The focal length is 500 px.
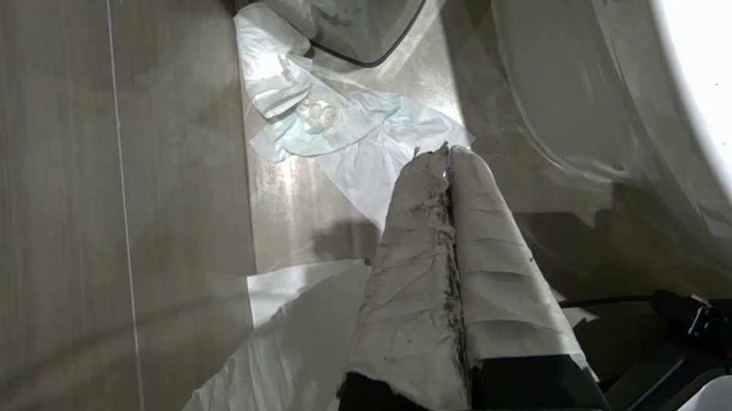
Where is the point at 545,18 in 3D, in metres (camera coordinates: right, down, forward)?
(0.217, -0.226, 0.593)

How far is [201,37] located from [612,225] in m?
0.52

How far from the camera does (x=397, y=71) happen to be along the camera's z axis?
2.103 feet

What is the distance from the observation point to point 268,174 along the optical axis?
646 mm

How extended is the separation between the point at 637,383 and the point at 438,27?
0.46 m

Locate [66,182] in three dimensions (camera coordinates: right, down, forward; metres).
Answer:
(-0.182, -0.014, 0.320)

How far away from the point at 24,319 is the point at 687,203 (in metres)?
0.35

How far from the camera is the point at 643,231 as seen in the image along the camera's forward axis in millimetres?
609

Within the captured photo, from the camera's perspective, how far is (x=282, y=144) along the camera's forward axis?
2.093ft

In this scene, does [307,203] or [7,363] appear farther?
[307,203]

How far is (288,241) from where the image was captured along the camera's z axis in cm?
64.1

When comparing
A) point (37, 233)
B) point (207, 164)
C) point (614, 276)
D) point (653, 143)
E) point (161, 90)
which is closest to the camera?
point (653, 143)

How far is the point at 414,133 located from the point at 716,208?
430mm

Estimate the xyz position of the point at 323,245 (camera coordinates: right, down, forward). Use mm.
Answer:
(-52, 49, 637)

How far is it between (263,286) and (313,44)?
306 mm

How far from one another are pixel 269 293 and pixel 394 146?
0.23m

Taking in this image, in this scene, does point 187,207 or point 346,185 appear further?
point 346,185

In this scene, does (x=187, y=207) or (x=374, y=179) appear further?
(x=374, y=179)

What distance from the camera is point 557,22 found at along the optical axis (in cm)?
58.2

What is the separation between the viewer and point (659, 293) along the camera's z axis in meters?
0.52

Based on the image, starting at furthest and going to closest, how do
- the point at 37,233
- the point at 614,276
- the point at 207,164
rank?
the point at 614,276 → the point at 207,164 → the point at 37,233

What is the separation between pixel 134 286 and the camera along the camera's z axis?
1.263 feet

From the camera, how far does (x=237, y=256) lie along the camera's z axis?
59.1 cm
